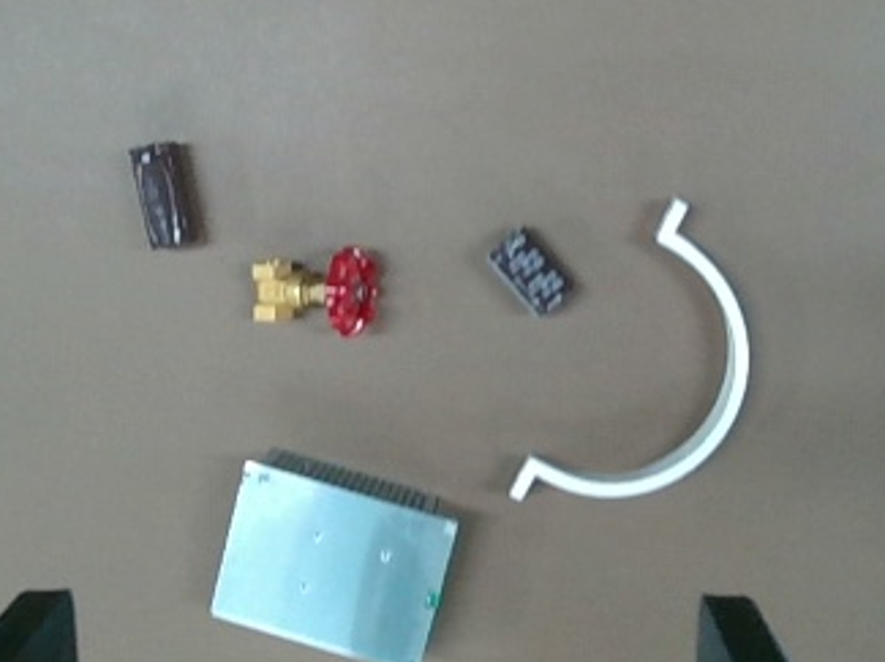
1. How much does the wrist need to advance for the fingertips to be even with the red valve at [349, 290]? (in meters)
Close to 0.437 m.
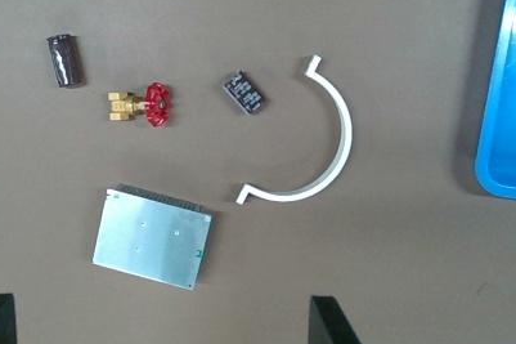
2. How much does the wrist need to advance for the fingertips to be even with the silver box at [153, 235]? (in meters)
Close to 0.433 m.
